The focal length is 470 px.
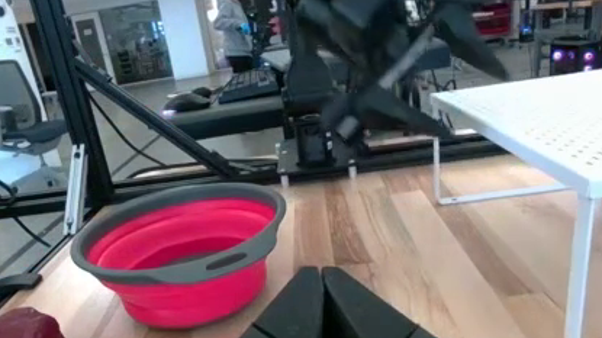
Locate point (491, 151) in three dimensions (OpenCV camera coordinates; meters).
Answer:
(0.300, -0.026, 0.763)

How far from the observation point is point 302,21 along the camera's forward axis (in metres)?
0.459

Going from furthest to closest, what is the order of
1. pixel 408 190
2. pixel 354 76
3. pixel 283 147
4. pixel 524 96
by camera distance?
pixel 283 147, pixel 408 190, pixel 524 96, pixel 354 76

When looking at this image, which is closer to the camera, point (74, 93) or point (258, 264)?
point (258, 264)

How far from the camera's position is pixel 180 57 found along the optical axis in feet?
13.789

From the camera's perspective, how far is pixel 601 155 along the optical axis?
29.7 cm

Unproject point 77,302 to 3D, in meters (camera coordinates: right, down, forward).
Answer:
(-0.234, 0.139, 0.470)

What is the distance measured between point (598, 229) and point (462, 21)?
10.61 inches

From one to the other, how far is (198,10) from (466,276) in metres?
4.076

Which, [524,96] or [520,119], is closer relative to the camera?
[520,119]

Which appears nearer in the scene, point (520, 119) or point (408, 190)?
point (520, 119)

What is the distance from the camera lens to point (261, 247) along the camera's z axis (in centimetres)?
38.4

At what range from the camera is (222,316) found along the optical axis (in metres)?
0.400

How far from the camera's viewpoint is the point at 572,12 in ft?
13.690

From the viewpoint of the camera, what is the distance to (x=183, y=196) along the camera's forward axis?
50.8cm

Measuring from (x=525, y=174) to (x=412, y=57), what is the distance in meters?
0.340

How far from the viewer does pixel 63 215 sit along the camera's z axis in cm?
76.1

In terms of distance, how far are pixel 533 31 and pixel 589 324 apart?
4.503 meters

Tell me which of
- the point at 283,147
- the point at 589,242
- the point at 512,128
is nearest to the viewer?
the point at 589,242

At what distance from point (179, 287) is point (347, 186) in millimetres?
394

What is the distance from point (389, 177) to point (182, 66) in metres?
3.813

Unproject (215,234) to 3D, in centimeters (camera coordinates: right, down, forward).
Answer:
(-9.3, 7.1, 50.0)

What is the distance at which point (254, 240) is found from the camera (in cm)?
37.1
